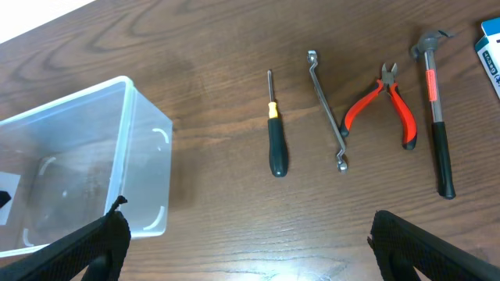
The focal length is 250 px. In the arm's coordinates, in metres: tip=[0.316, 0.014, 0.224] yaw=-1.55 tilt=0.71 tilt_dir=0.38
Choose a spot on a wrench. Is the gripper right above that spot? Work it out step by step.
Wrench: at (311, 54)
Spot straight below the gripper: (302, 209)
Offset right in the picture ≈ 0.020 m
Offset up in the picture ≈ 0.200 m
Picture right, in the arm's axes = (cos(yaw), sin(yaw)) = (cos(-1.55), sin(-1.55)) = (0.021, -1.000)
Picture up, in the arm's axes = (-sin(yaw), cos(yaw)) = (1.000, 0.021)
Move = offset right × picture right + offset up × picture up = 0.020 × (0.021, -1.000) + 0.200 × (1.000, 0.021) = (0.200, -0.016) m
Target = tip + move = (0.316, 0.014) + (0.200, -0.016) = (0.516, -0.002) m
Length of the move = √(0.200² + (-0.016)²) = 0.201 m
Lined up (within 0.02 m)? 0.201 ≥ 0.02, so no
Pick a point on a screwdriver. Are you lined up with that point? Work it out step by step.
Screwdriver: at (278, 151)
Spot straight below the gripper: (302, 209)
Offset right in the picture ≈ -0.026 m
Offset up in the picture ≈ 0.071 m
Picture right, in the arm's axes = (cos(yaw), sin(yaw)) = (cos(-1.55), sin(-1.55)) = (0.021, -1.000)
Picture up, in the arm's axes = (-sin(yaw), cos(yaw)) = (1.000, 0.021)
Move = offset right × picture right + offset up × picture up = -0.026 × (0.021, -1.000) + 0.071 × (1.000, 0.021) = (0.070, 0.027) m
Target = tip + move = (0.316, 0.014) + (0.070, 0.027) = (0.386, 0.041) m
Length of the move = √(0.070² + 0.027²) = 0.075 m
Lined up (within 0.02 m)? 0.075 ≥ 0.02, so no
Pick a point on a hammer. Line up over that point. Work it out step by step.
Hammer: at (426, 47)
Spot straight below the gripper: (302, 209)
Offset right in the picture ≈ 0.144 m
Offset up in the picture ≈ 0.176 m
Picture right, in the arm's axes = (cos(yaw), sin(yaw)) = (cos(-1.55), sin(-1.55)) = (0.021, -1.000)
Picture up, in the arm's axes = (-sin(yaw), cos(yaw)) = (1.000, 0.021)
Move = offset right × picture right + offset up × picture up = 0.144 × (0.021, -1.000) + 0.176 × (1.000, 0.021) = (0.179, -0.140) m
Target = tip + move = (0.316, 0.014) + (0.179, -0.140) = (0.495, -0.126) m
Length of the move = √(0.179² + (-0.140)²) = 0.227 m
Lined up already (within 0.02 m)? 0.227 ≥ 0.02, so no
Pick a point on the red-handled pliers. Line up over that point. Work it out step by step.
Red-handled pliers: at (387, 81)
Spot straight below the gripper: (302, 209)
Offset right in the picture ≈ 0.108 m
Offset up in the picture ≈ 0.151 m
Picture right, in the arm's axes = (cos(yaw), sin(yaw)) = (cos(-1.55), sin(-1.55)) = (0.021, -1.000)
Picture up, in the arm's axes = (-sin(yaw), cos(yaw)) = (1.000, 0.021)
Move = offset right × picture right + offset up × picture up = 0.108 × (0.021, -1.000) + 0.151 × (1.000, 0.021) = (0.153, -0.105) m
Target = tip + move = (0.316, 0.014) + (0.153, -0.105) = (0.469, -0.091) m
Length of the move = √(0.153² + (-0.105)²) = 0.186 m
Lined up already (within 0.02 m)? 0.186 ≥ 0.02, so no
